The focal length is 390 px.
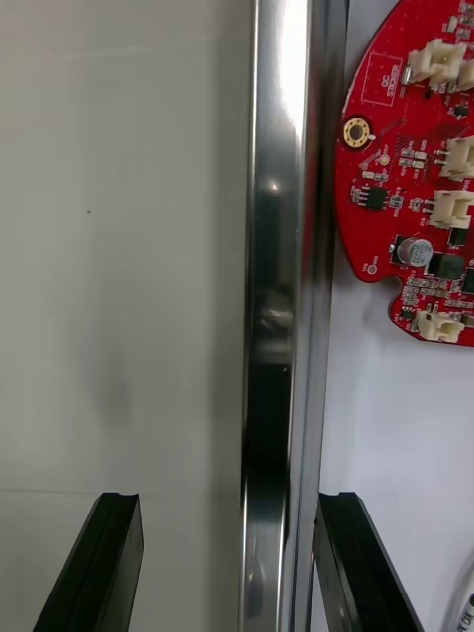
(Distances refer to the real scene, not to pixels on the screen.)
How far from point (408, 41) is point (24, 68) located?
0.300 ft

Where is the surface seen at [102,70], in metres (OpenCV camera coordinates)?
(-0.032, -0.062, 0.097)

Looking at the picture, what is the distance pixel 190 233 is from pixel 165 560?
0.369 ft

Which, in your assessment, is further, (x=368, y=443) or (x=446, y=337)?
(x=368, y=443)

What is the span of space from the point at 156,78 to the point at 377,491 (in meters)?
0.133

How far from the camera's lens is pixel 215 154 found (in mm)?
100

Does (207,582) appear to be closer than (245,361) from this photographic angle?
No

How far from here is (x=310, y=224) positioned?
77 mm

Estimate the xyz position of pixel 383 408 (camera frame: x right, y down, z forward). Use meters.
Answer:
(0.045, 0.027, 0.114)

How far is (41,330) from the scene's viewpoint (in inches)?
4.59

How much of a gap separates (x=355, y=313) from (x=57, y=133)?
93 millimetres

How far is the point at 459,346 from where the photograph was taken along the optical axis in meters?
0.108

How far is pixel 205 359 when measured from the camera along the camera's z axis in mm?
115

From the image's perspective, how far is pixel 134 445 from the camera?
4.88 inches

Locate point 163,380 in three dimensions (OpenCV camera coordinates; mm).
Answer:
(-20, 20, 118)

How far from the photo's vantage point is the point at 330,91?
0.083m

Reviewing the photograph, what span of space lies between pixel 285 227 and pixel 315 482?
3.12 inches

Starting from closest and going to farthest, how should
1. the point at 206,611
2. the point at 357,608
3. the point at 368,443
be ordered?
the point at 357,608, the point at 368,443, the point at 206,611

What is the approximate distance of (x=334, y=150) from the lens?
87mm

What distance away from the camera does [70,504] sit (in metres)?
0.132

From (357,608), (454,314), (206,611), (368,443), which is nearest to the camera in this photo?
(357,608)

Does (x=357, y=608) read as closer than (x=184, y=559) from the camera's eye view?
Yes
